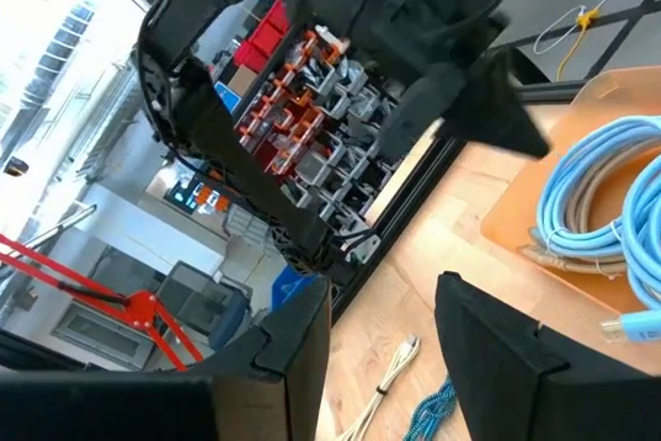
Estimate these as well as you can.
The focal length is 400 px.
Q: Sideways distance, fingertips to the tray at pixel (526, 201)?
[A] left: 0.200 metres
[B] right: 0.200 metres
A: B
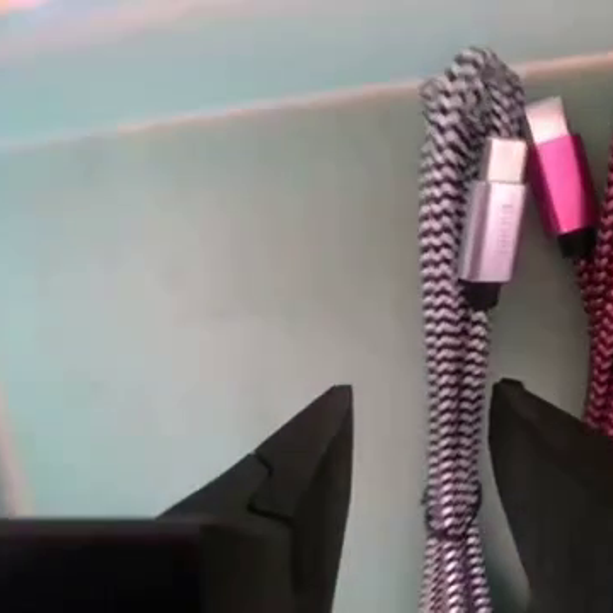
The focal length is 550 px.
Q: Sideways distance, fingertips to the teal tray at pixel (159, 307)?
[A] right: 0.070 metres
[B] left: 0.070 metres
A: B
